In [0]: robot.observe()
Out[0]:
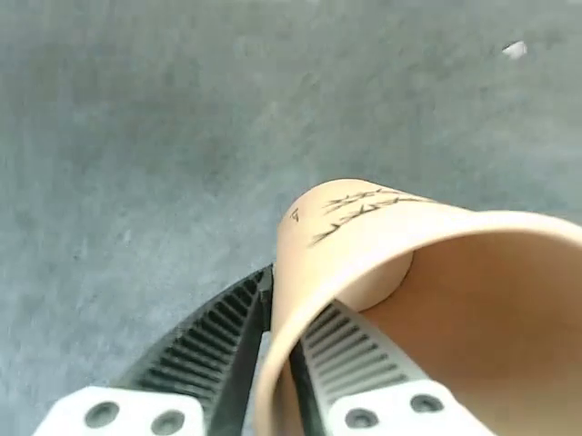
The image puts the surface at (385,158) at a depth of 304 millimeters.
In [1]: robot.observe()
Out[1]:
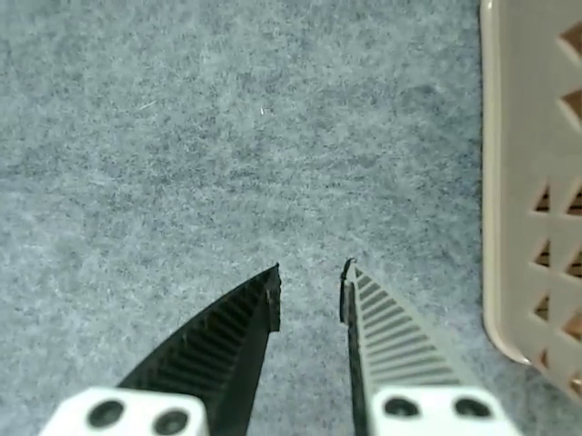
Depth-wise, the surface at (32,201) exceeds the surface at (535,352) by 31 millimeters.
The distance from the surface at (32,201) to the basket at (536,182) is 179 millimeters.
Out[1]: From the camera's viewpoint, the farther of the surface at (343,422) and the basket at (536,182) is the surface at (343,422).
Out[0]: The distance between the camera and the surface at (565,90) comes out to 311 millimeters.
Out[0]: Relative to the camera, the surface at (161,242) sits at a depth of 300 millimeters.
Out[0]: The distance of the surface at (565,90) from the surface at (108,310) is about 373 millimeters.
